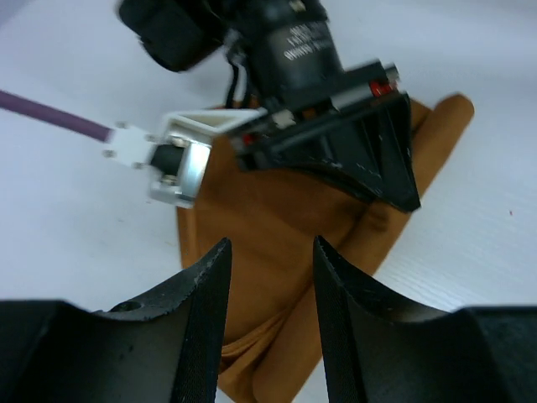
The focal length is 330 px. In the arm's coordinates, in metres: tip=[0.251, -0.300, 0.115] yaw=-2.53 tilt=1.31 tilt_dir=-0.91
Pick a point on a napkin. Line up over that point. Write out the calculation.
Napkin: at (268, 211)
Going straight down, the gripper lands at: (297, 286)
Offset right in the image ≈ -0.022 m
Offset up in the image ≈ 0.062 m
Image right, in the arm's axes = (cos(yaw), sin(yaw)) = (cos(-2.53), sin(-2.53)) = (-0.819, -0.574)
Image up, in the arm's axes = (-sin(yaw), cos(yaw)) = (0.574, -0.819)
Move = offset right · image right + offset up · image up = -0.022 · (-0.819, -0.574) + 0.062 · (0.574, -0.819) = (0.054, -0.038) m
New position = tip + move = (0.251, -0.300) + (0.054, -0.038) = (0.305, -0.338) m
Distance to move = √(0.054² + (-0.038)²) = 0.066 m
Lined up to begin with (within 0.02 m)? 0.066 ≥ 0.02, so no
